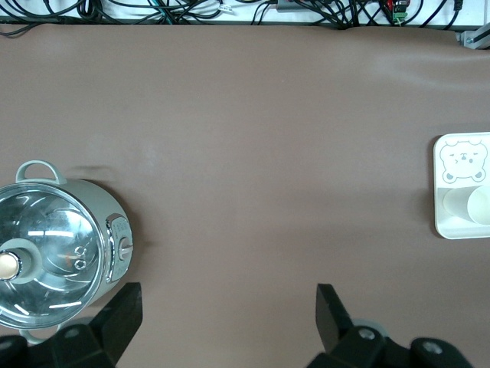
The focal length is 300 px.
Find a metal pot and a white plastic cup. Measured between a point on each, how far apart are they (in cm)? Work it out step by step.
Metal pot: pixel (66, 238), depth ≈ 54.7 cm
White plastic cup: pixel (468, 203), depth ≈ 53.9 cm
Difference in the image plane ≈ 74.4 cm
Depth difference = 54.7 − 53.9 = 0.8 cm
Total distance = √(difference in the image plane² + depth difference²) = √(74.4² + 0.8²) = 74.4 cm
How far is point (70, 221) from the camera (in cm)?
55.0
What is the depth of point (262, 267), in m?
0.623
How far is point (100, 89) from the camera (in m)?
0.606
